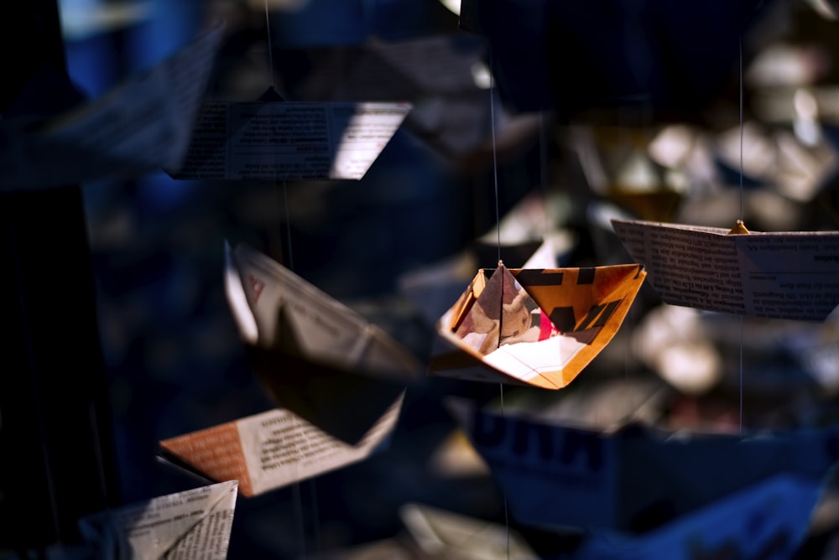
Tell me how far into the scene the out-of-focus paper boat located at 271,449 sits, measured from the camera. 39.3 in
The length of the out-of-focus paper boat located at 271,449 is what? 7.7 in
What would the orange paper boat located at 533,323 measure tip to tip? 6.9 in
